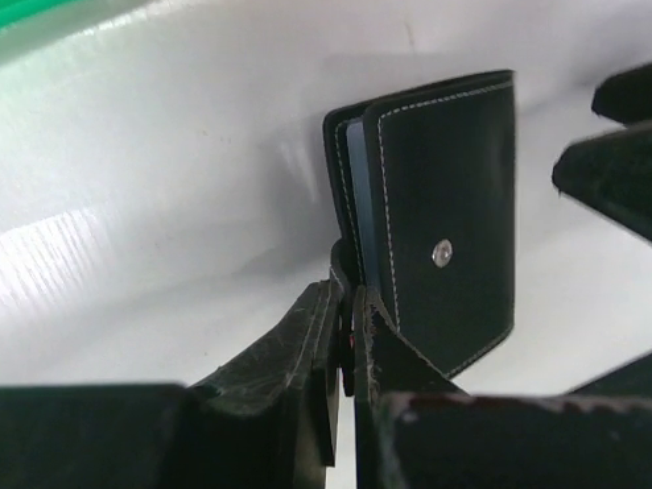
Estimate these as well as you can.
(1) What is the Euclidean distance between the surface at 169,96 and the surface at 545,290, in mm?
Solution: 177 mm.
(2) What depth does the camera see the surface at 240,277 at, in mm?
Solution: 196 mm.
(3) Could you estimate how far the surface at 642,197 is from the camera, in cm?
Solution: 11.8 cm.
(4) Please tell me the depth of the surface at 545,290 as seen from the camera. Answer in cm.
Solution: 23.3 cm.
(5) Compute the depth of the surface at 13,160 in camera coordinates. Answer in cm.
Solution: 16.4 cm.
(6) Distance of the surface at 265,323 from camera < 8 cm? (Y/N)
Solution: N.
